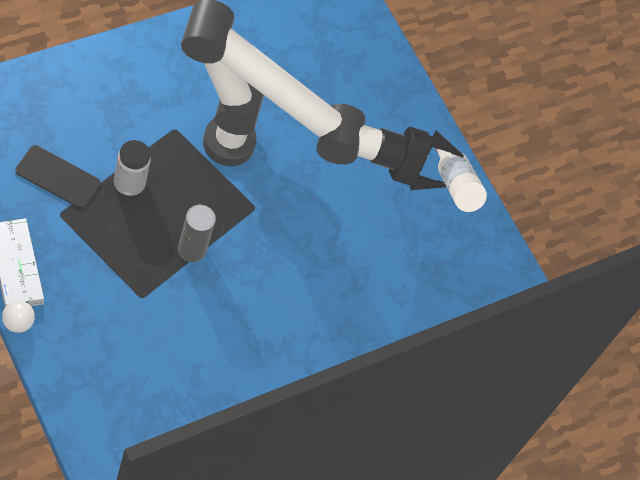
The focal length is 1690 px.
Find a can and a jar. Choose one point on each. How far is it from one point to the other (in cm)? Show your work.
Can: at (196, 233), depth ≈ 304.0 cm
Jar: at (132, 168), depth ≈ 309.1 cm
Offset in the image plane ≈ 17.0 cm
Depth offset = 309.1 − 304.0 = 5.1 cm
Total distance = √(offset in the image plane² + depth offset²) = √(17.0² + 5.1²) = 17.7 cm
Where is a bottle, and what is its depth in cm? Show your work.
Position in the image: (461, 181)
Edge pixels: (446, 184), (473, 170)
Size in pixels = √((473 − 446)² + (184 − 170)²) = 30 px
Real size ≈ 5.7 cm
Depth = focal length × real size ÷ size in pixels = 1690 × 5.7 ÷ 30 = 321.1 cm
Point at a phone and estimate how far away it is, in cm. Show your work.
Position in the image: (57, 176)
Edge pixels: (23, 158), (92, 195)
Size in pixels = √((92 − 23)² + (195 − 158)²) = 78 px
Real size ≈ 14.7 cm
Depth = focal length × real size ÷ size in pixels = 1690 × 14.7 ÷ 78 = 318.5 cm
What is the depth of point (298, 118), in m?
3.061
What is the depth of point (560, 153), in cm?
432.7
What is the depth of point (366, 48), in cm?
344.7
